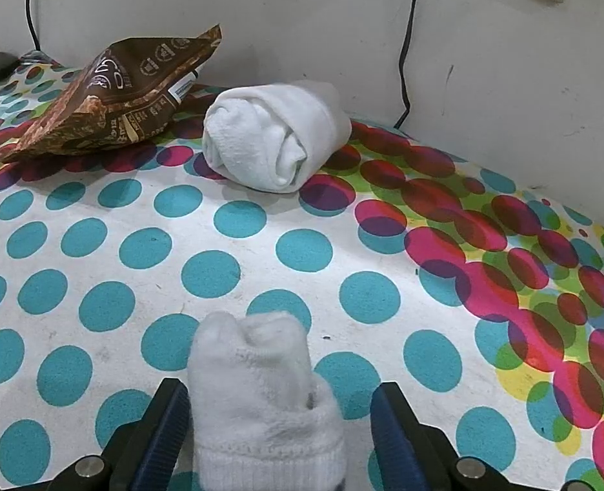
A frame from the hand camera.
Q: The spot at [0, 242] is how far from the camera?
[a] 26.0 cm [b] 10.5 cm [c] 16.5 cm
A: c
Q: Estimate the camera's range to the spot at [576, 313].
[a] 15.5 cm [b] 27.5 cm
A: a
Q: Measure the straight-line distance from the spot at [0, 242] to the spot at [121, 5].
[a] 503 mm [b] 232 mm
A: b
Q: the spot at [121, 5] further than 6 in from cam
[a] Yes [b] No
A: a
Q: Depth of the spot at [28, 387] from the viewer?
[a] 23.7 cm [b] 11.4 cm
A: b
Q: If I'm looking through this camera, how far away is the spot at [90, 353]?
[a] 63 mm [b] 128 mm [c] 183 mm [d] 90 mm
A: b
